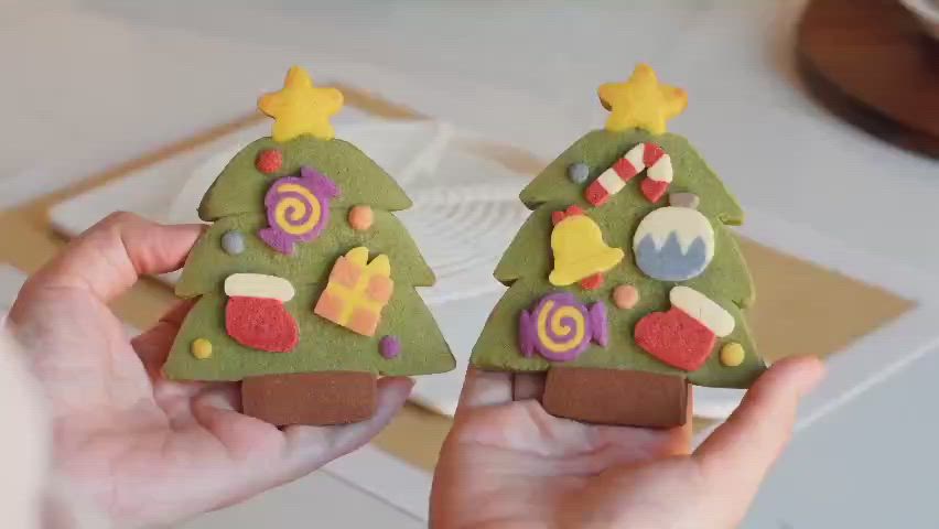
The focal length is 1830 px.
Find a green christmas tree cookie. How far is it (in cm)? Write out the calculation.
Location: (627, 273)
Edges: (611, 422), (644, 65)
Span in pixels = √((644 − 611)² + (422 − 65)²) = 359 px
Physical span ≈ 11.5 cm
Distance = focal length × physical span ÷ span in pixels = 1830 × 11.5 ÷ 359 = 58.6 cm
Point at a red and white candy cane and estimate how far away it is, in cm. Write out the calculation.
Location: (632, 169)
Edges: (584, 194), (670, 160)
Span in pixels = √((670 − 584)² + (194 − 160)²) = 92 px
Physical span ≈ 3.0 cm
Distance = focal length × physical span ÷ span in pixels = 1830 × 3.0 ÷ 92 = 59.7 cm
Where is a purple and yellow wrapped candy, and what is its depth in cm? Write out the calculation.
Location: (298, 208)
Edges: (271, 247), (321, 173)
Span in pixels = √((321 − 271)² + (247 − 173)²) = 89 px
Physical span ≈ 2.9 cm
Distance = focal length × physical span ÷ span in pixels = 1830 × 2.9 ÷ 89 = 59.6 cm
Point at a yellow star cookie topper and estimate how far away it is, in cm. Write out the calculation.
Location: (641, 101)
Edges: (601, 103), (687, 100)
Span in pixels = √((687 − 601)² + (103 − 100)²) = 86 px
Physical span ≈ 2.8 cm
Distance = focal length × physical span ÷ span in pixels = 1830 × 2.8 ÷ 86 = 59.6 cm
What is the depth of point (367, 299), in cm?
58.8
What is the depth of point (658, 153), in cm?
58.4
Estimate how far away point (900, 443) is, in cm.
68.8
